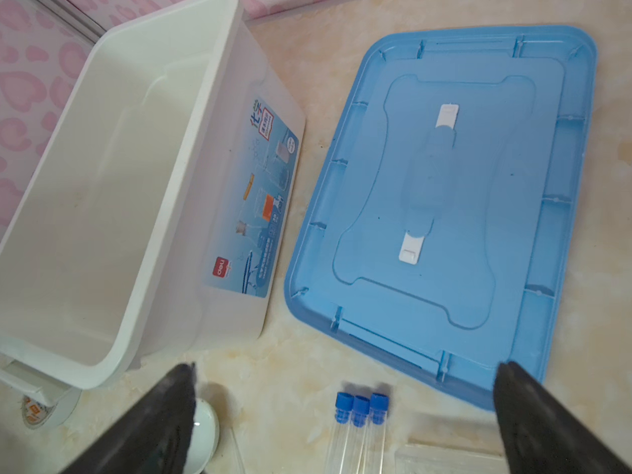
To slide the white round ceramic dish located at (x=203, y=444) to the horizontal centre of the photo, which way should it move, left or right?
Answer: right
Compared with panning right, does panning the camera left carry less or more chance of the white round ceramic dish located at (x=203, y=444) blocking the middle of the view?
Answer: more
